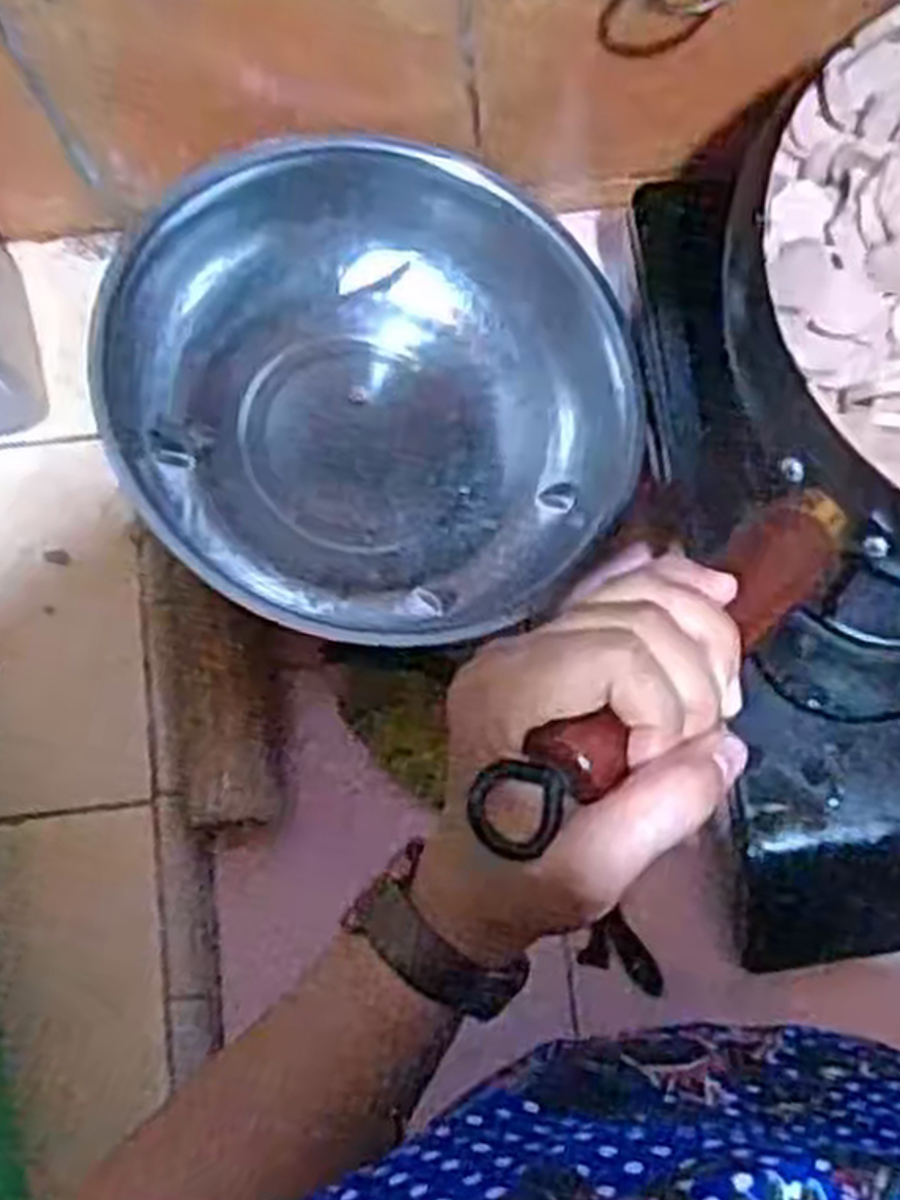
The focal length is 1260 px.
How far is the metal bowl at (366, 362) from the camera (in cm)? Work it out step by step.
Edge pixels: (90, 393), (642, 393)
True size ≈ 28.5 cm
Size in pixels = 642 − 90 = 552 px
Depth = focal length × true size / size in pixels = 1260 × 28.5 / 552 = 65.1 cm
